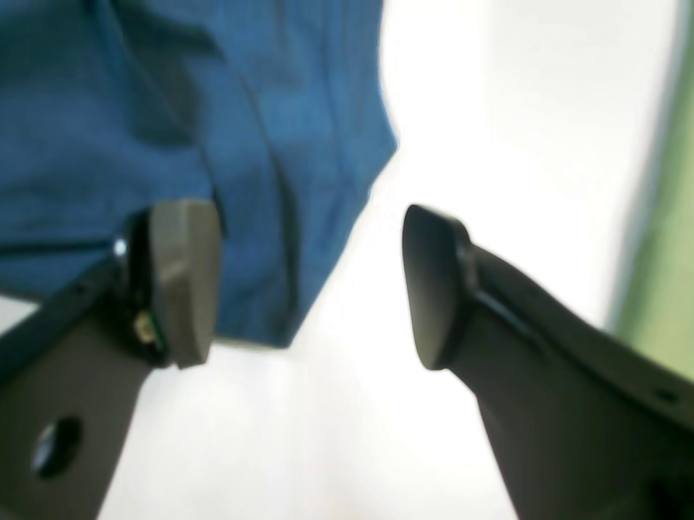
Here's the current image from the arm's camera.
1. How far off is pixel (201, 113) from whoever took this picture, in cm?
It's roughly 16.3 cm from the lens.
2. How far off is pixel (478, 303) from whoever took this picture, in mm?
Maybe 80 mm.
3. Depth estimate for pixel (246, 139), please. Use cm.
Looks like 16.4 cm.
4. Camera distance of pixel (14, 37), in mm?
Roughly 139 mm.
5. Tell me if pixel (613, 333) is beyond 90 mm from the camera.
Yes
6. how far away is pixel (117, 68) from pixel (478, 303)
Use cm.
About 16.5 cm, straight-line.
